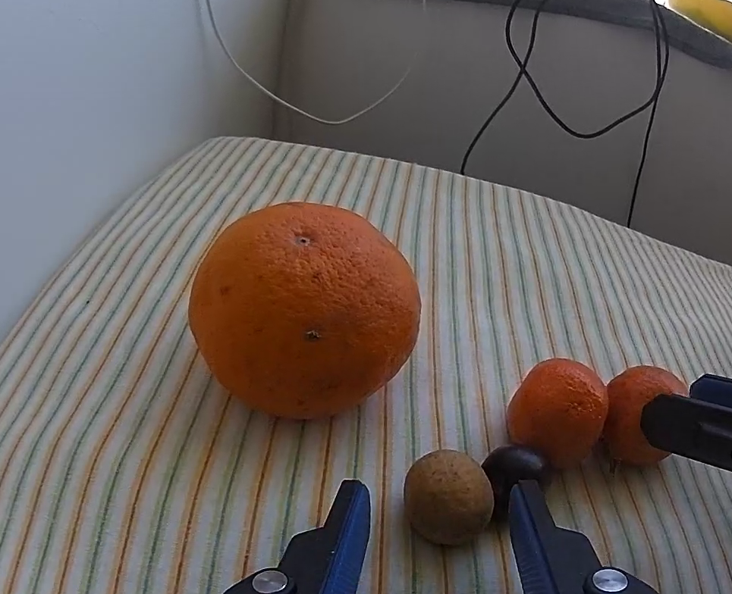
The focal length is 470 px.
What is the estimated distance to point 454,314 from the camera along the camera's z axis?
19.6 centimetres

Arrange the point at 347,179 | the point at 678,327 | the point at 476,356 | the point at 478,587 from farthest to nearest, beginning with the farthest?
1. the point at 347,179
2. the point at 678,327
3. the point at 476,356
4. the point at 478,587

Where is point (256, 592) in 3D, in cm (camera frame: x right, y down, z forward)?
(-2.2, 5.2, 7.0)

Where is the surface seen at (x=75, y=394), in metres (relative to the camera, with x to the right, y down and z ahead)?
(-0.103, 0.029, 0.138)

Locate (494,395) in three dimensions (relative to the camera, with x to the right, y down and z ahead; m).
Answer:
(0.047, 0.036, 0.164)

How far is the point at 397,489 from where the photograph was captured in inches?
5.08

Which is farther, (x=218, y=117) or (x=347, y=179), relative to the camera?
(x=218, y=117)

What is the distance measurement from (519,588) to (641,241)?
0.266m

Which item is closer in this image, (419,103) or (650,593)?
(650,593)

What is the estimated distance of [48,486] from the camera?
0.110 m

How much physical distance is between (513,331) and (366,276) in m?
0.091

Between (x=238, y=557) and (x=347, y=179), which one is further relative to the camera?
(x=347, y=179)

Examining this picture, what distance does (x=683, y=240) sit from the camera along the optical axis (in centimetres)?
48.1

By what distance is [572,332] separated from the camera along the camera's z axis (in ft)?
0.653

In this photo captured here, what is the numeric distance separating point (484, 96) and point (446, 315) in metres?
0.326

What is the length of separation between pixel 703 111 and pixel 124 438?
0.562m

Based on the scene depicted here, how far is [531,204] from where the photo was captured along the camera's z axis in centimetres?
28.7

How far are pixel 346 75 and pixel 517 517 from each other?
0.445 m

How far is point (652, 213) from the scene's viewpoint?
0.471 meters

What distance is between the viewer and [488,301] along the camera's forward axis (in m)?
0.207

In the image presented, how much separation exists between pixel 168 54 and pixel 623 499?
1.065 feet

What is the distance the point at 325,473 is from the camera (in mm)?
131

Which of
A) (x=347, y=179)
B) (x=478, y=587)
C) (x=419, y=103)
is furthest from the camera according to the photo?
(x=419, y=103)
